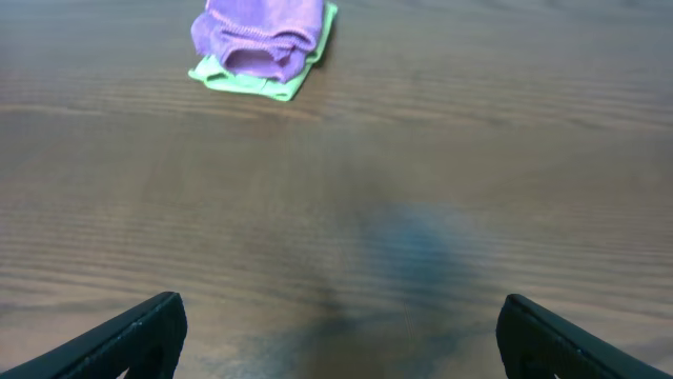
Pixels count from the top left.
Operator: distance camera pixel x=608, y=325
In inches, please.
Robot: Around 8.7in
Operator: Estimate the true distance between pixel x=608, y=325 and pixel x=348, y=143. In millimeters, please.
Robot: Around 233mm
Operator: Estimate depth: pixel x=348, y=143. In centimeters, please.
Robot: Around 31.5cm
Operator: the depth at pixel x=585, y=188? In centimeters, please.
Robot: Around 28.5cm
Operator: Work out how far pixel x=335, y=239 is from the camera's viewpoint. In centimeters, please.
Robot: Around 25.9cm
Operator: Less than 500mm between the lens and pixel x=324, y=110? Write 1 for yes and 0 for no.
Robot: 1
